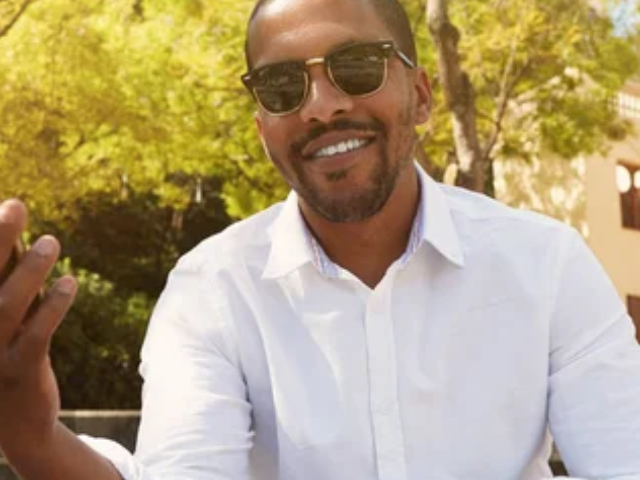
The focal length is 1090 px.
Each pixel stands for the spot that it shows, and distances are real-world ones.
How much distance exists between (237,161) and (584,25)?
5910 millimetres

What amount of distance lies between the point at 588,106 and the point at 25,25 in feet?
26.8

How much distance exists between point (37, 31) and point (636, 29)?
9.02m

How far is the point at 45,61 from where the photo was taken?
15312mm

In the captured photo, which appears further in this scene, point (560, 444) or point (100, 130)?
point (100, 130)

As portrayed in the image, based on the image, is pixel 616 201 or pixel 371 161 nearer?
pixel 371 161

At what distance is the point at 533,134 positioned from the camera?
16.7 metres

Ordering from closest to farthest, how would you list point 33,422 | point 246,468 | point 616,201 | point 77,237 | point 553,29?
point 33,422 → point 246,468 → point 553,29 → point 77,237 → point 616,201

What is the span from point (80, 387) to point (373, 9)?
35.6ft

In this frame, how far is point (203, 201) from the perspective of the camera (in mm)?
22074

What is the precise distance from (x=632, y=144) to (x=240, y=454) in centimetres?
2193

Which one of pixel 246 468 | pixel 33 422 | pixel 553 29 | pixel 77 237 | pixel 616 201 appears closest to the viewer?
pixel 33 422

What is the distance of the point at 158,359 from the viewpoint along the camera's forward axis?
6.70 feet

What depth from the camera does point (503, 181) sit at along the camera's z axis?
24.4 meters

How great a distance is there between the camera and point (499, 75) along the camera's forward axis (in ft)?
48.6

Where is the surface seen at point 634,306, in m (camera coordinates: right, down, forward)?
(6.68, 1.42, 22.89)

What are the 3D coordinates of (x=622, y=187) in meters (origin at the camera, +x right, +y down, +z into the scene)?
(4.53, -0.79, 16.13)

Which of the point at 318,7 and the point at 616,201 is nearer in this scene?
the point at 318,7

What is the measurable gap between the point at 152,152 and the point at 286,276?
49.7ft

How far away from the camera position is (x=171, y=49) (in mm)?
16880

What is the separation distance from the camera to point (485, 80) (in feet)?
49.1

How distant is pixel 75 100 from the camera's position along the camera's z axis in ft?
51.5

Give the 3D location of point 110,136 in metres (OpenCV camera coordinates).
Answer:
(-3.18, -1.57, 16.61)
